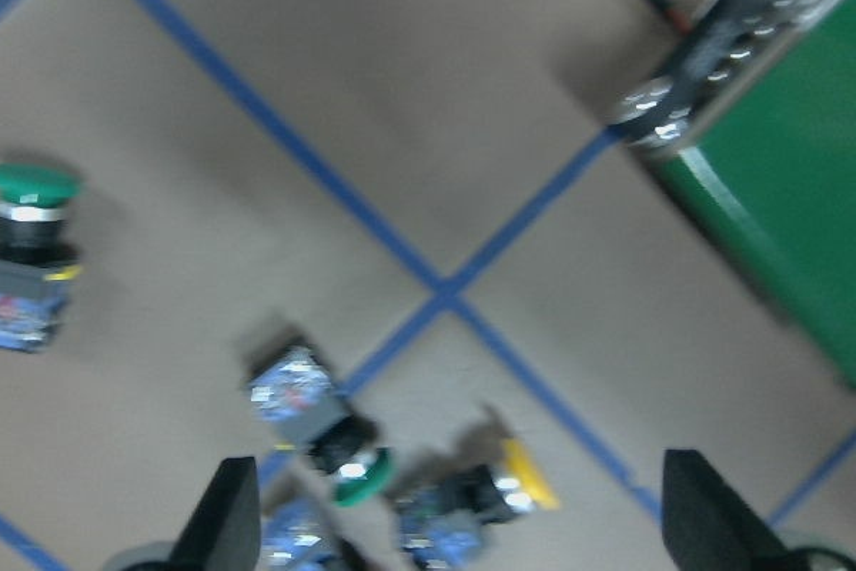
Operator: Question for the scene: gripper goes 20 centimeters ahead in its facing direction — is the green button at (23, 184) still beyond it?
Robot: No.
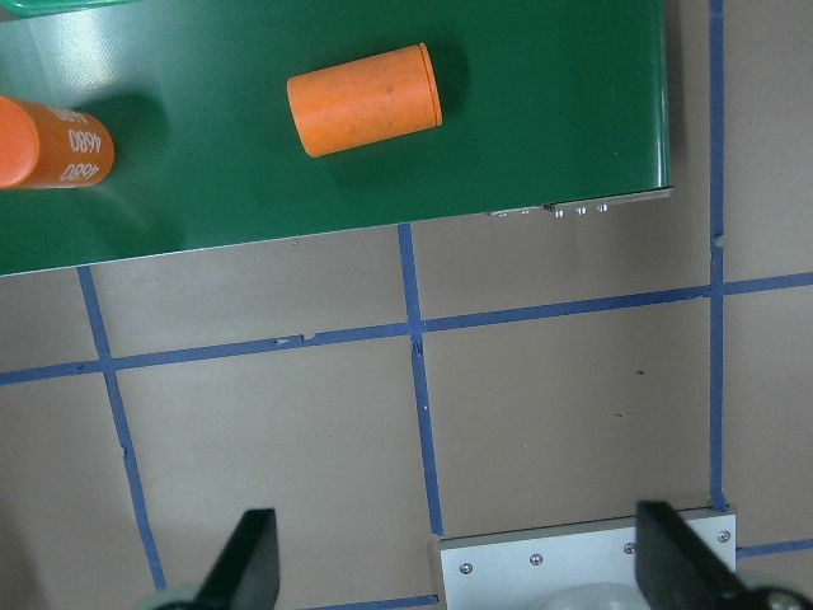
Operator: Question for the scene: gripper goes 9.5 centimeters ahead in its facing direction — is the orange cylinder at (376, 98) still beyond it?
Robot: Yes.
